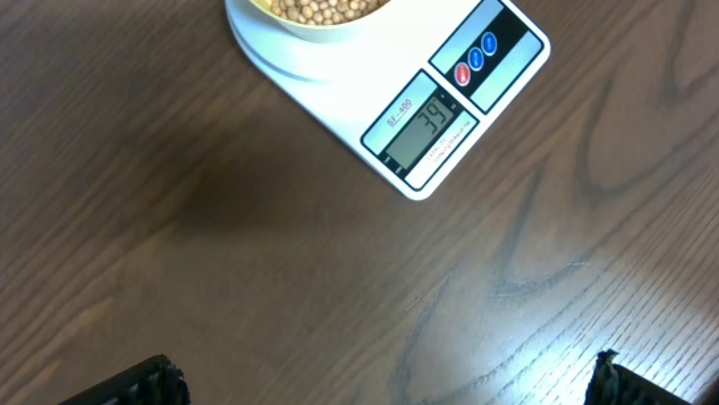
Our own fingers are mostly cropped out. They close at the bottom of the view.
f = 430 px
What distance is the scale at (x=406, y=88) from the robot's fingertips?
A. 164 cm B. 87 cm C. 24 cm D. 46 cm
C.
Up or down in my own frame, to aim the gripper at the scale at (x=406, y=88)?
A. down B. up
B.
